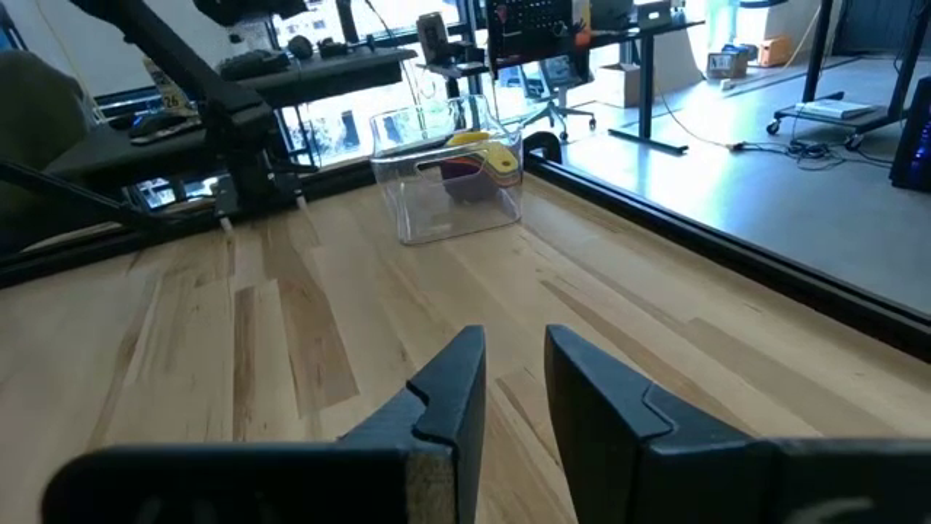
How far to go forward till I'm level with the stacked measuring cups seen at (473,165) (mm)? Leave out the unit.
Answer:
436
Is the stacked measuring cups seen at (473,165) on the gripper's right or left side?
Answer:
left
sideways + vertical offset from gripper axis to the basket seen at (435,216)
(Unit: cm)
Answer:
left by 5.7 and down by 8.6
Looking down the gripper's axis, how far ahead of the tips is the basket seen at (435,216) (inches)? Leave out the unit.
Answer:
17.1
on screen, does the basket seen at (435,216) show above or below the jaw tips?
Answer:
above
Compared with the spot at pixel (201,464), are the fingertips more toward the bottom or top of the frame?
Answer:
top
